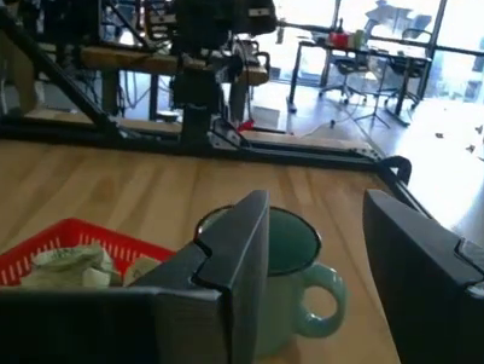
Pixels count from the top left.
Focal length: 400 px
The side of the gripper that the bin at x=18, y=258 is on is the left.
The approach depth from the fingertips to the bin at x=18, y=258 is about 18.5 centimetres.
